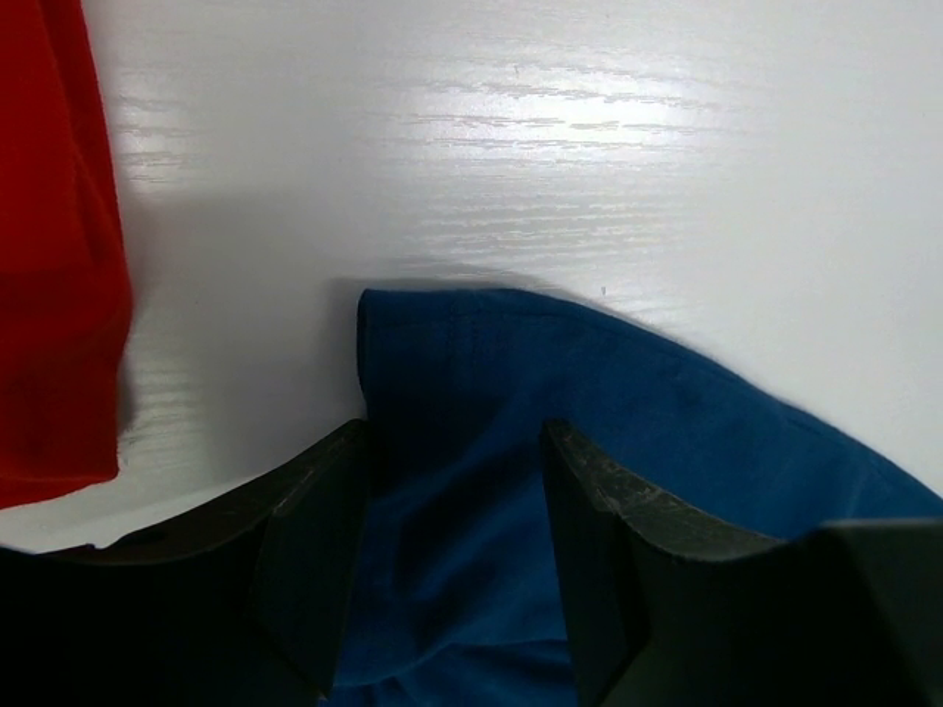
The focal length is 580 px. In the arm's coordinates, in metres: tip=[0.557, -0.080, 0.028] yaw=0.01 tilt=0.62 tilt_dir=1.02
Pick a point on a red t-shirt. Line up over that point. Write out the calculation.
Red t-shirt: at (52, 251)
Spot straight below the gripper: (448, 418)
Offset right in the picture ~ -0.073 m
Offset up in the picture ~ 0.054 m
Picture right, in the arm's axes = (cos(yaw), sin(yaw)) = (cos(0.01), sin(0.01)) = (1.000, 0.010)
Picture up, in the arm's axes = (-sin(yaw), cos(yaw)) = (-0.010, 1.000)
Move = offset right * picture right + offset up * picture up = -0.073 * (1.000, 0.010) + 0.054 * (-0.010, 1.000) = (-0.074, 0.053) m
New position = tip + move = (0.557, -0.080) + (-0.074, 0.053) = (0.483, -0.027) m
Length of the move = sqrt((-0.074)**2 + 0.053**2) = 0.091 m
Lined up already (within 0.02 m)? 0.091 >= 0.02, so no
